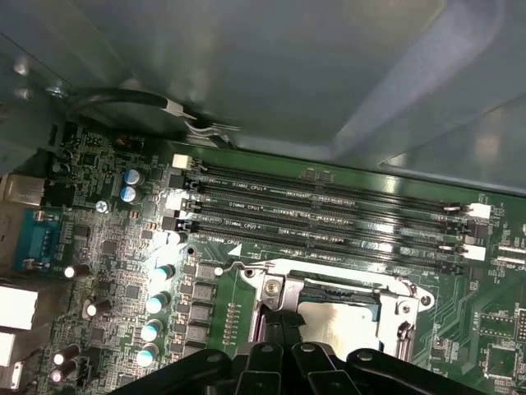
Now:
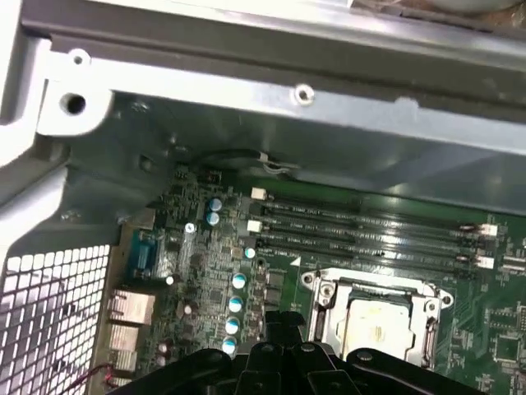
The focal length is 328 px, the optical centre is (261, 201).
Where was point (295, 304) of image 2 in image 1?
[233, 304]
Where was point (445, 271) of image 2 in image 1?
[425, 263]
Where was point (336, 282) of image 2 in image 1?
[284, 277]
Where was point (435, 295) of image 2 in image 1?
[410, 295]
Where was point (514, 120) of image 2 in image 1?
out of view
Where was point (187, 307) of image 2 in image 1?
[91, 306]
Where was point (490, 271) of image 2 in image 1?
[480, 265]
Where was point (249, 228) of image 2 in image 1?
[169, 206]
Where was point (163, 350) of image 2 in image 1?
[59, 362]
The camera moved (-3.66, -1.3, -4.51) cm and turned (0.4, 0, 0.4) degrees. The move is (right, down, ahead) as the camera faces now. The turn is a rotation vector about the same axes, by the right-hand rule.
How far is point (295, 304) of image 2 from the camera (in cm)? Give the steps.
In image 1: (233, 304)
Lens distortion: small
Corrected for the turn = (233, 304) rotated by (-0.4, 0, -0.4) degrees = (234, 307)
Shift in x = 234 - 295 = -61 px
Pixels from centre = 234 - 261 = -27 px
Depth = (focal length * move right - pixels from centre * move ahead) / shift = (328 * (-3.66) - (-27) * (-4.51)) / (-61) = (-1200.48 - 121.77) / (-61) = -1322.25 / (-61) = 21.7 cm
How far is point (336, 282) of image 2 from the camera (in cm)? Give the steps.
In image 1: (284, 277)
Lens distortion: small
Corrected for the turn = (284, 277) rotated by (-0.4, 0, -0.4) degrees = (285, 279)
Shift in x = 285 - 336 = -51 px
Pixels from centre = 285 - 261 = 24 px
Depth = (focal length * move right - pixels from centre * move ahead) / shift = (328 * (-3.66) - 24 * (-4.51)) / (-51) = (-1200.48 - (-108.24)) / (-51) = -1092.24 / (-51) = 21.4 cm
